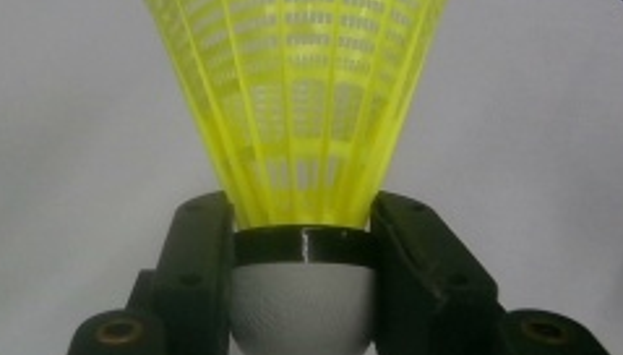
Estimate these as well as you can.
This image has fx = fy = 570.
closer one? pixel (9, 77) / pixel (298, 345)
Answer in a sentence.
From the camera's viewpoint, the closer of pixel (9, 77) and pixel (298, 345) is pixel (298, 345).
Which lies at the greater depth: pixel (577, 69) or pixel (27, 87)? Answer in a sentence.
In terms of distance to the camera, between pixel (577, 69) and pixel (27, 87) the larger belongs to pixel (577, 69).
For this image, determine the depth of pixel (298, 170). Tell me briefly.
The depth at pixel (298, 170) is 93mm.
